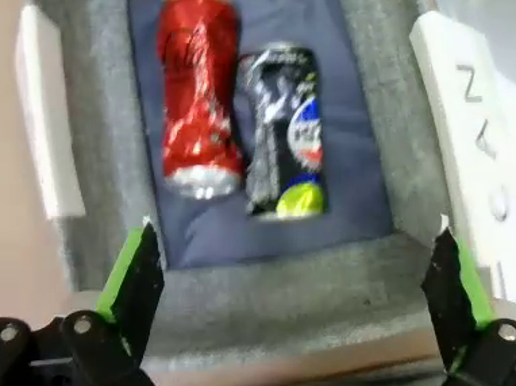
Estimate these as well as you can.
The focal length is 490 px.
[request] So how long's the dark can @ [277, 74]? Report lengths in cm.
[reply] roughly 10.7 cm
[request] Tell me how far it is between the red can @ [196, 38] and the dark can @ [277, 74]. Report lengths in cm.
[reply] roughly 5.6 cm
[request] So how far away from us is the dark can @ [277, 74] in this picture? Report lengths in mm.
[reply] roughly 299 mm
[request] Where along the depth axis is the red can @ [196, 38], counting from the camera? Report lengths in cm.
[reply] roughly 30.4 cm
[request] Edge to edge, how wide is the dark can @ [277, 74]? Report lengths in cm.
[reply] roughly 4.0 cm
